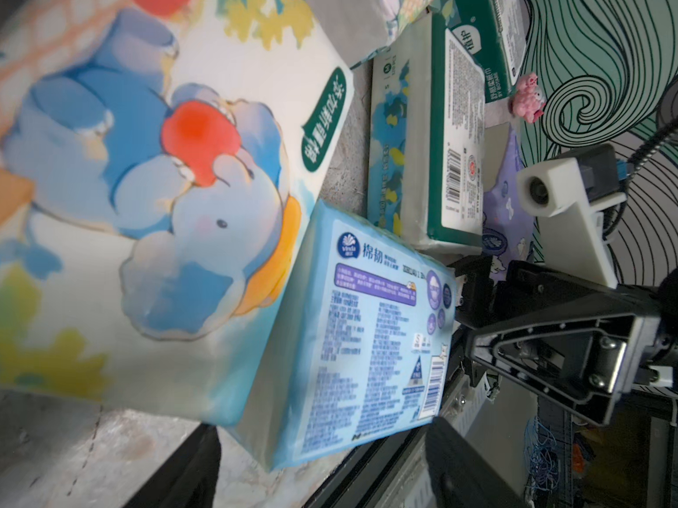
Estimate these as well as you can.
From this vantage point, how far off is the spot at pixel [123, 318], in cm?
Approx. 6.8 cm
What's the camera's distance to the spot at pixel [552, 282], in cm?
Approx. 22.6 cm
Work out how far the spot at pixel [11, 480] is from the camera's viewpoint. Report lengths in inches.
Approx. 3.6 in
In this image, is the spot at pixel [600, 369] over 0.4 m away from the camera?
No
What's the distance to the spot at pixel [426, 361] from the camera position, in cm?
Approx. 17.3 cm
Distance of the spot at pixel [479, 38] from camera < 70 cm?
Yes
